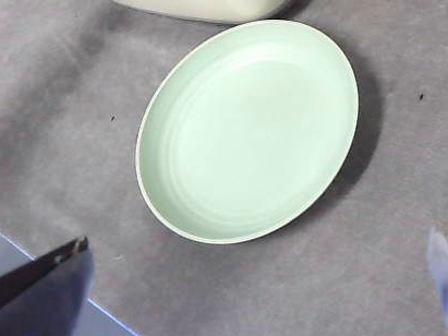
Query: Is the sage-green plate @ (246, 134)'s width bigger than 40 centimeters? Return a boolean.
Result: false
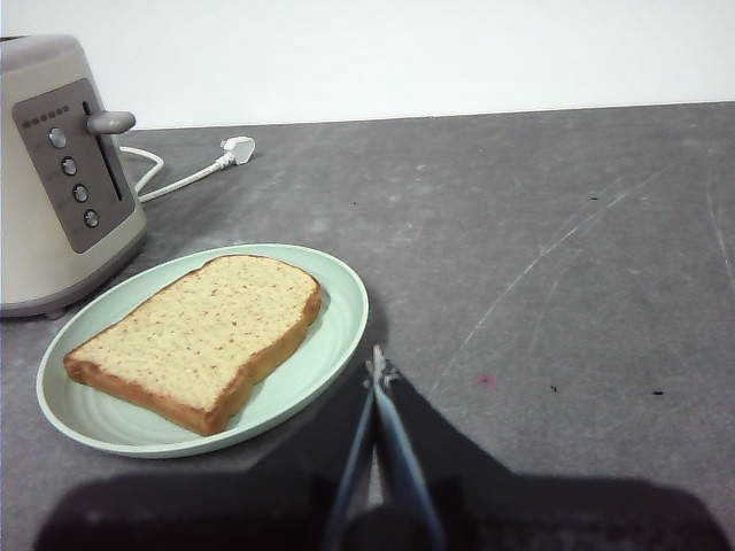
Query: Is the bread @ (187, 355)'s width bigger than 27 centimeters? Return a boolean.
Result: false
